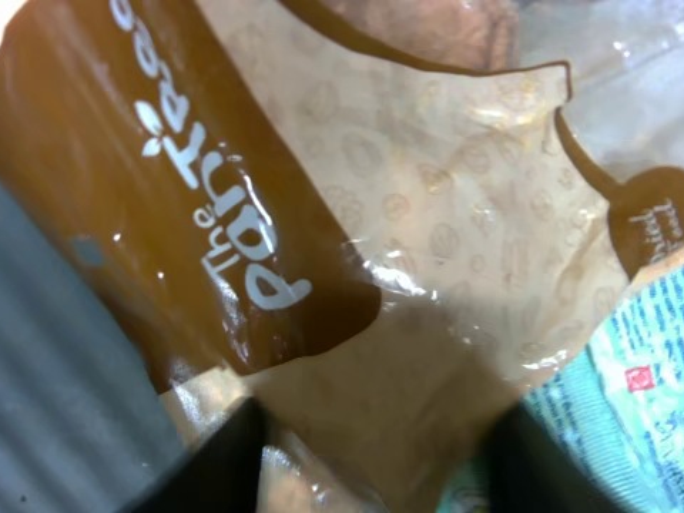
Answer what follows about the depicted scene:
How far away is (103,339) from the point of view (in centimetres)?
12.5

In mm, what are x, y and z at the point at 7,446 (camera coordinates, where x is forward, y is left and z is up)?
(130, 92, -53)

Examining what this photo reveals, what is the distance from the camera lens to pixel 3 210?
12.0cm

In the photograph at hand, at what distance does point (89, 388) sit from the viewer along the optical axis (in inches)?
5.02

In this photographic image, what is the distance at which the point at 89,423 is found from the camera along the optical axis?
0.424 ft

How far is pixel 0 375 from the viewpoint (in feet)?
0.418

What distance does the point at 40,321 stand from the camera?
0.125m

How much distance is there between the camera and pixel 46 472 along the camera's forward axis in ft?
0.431

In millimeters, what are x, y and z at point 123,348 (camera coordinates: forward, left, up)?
(125, 58, -25)

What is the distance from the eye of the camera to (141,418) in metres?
0.128

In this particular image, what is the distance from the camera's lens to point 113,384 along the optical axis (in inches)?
5.00

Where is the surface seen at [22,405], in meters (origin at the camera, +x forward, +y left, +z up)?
(0.128, 0.087, -0.041)
